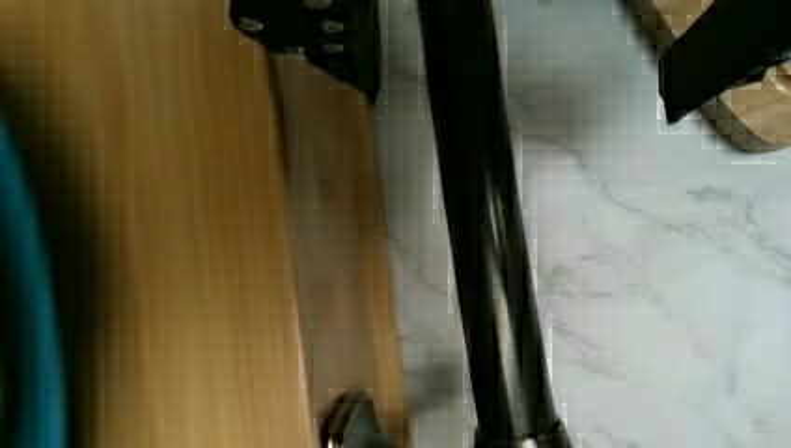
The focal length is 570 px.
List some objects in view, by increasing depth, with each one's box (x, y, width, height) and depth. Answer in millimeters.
1. blue curved object: [0, 118, 65, 330], 105 mm
2. round wooden board: [625, 0, 166, 153], 219 mm

